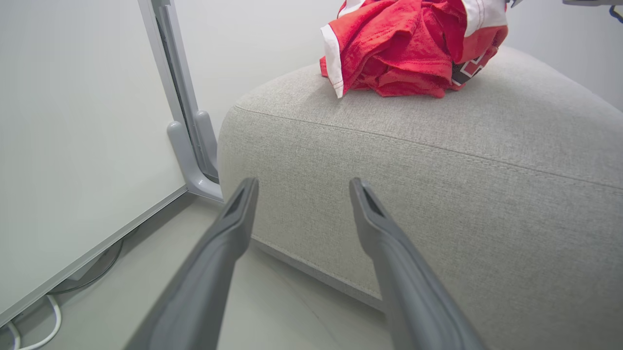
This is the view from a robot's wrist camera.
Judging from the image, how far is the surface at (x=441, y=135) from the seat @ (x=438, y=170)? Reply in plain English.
It's about 36 mm.
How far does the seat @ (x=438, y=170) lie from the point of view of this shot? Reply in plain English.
I'd say 222 mm.
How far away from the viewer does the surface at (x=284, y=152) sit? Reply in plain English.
297 mm from the camera.
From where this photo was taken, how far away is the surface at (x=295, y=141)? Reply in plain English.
288 mm.
